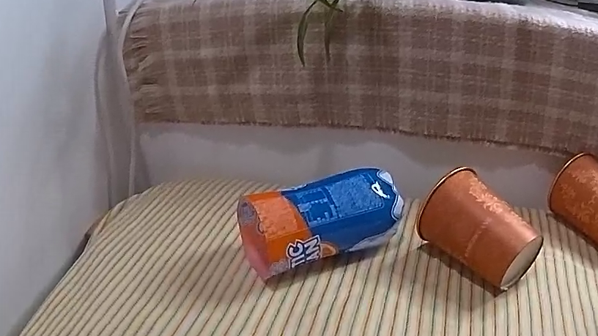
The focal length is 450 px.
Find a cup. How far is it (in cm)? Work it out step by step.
Position in the image: (465, 218)
Opposite edges: (453, 257), (505, 203)
Size in the image = sqrt((505 - 453)^2 + (257 - 203)^2) = 75 px
Physical size ≈ 5.7 cm
Depth = focal length * physical size / size in the image = 450 * 5.7 / 75 = 34.2 cm
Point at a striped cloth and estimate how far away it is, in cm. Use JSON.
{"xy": [543, 76], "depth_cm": 36.9}
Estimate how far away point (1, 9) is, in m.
0.273
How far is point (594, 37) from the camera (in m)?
0.336
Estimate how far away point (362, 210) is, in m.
0.343
